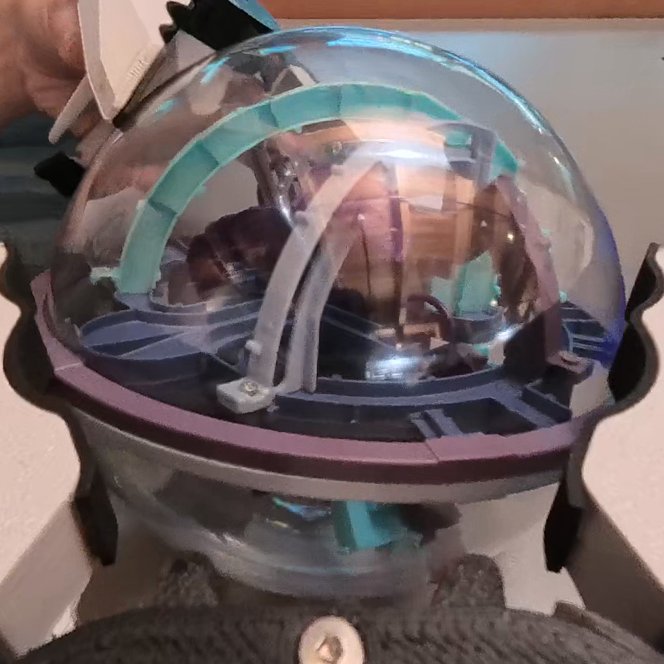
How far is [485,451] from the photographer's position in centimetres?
10.2

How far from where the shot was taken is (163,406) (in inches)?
4.09

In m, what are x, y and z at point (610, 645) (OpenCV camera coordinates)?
(0.025, 0.028, 0.055)

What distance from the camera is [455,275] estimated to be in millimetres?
109

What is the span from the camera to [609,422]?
7.9cm

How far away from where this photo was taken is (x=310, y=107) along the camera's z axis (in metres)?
0.113

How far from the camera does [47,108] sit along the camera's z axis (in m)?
0.263

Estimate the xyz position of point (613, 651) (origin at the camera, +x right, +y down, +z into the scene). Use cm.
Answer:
(2.5, 2.8, 5.4)

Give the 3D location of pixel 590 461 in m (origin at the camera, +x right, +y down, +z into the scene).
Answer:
(0.034, 0.016, 0.075)

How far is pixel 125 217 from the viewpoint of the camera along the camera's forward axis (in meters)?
0.114

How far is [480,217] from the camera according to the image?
0.362 feet

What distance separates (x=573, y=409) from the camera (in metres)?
0.111
